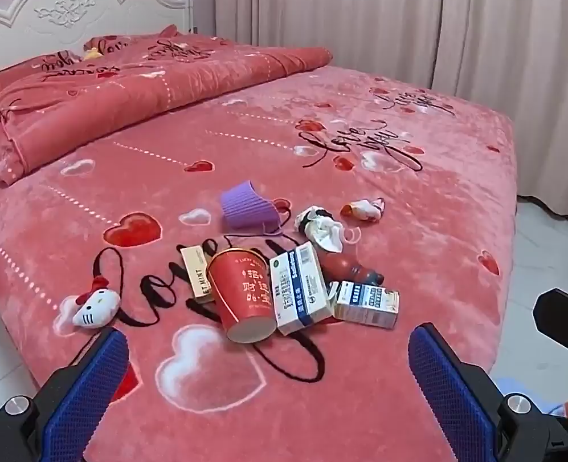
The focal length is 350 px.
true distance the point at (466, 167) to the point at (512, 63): 1.2 m
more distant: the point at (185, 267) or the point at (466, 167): the point at (466, 167)
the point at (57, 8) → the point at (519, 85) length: 2.5 m
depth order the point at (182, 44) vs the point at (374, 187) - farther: the point at (182, 44)
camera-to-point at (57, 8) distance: 1.3 m
